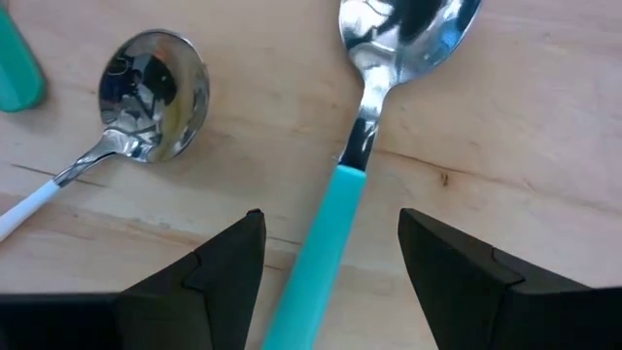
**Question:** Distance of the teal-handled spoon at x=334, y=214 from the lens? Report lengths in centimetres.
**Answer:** about 10.2 centimetres

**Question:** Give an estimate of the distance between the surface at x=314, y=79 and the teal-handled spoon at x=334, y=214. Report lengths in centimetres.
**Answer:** about 4.5 centimetres

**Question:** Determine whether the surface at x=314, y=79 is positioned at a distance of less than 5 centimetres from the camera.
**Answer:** no

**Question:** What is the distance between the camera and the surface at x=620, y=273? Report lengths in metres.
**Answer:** about 0.118 metres

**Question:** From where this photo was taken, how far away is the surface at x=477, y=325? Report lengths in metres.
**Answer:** about 0.067 metres

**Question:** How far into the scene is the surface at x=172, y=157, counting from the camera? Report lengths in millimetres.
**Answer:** about 104 millimetres

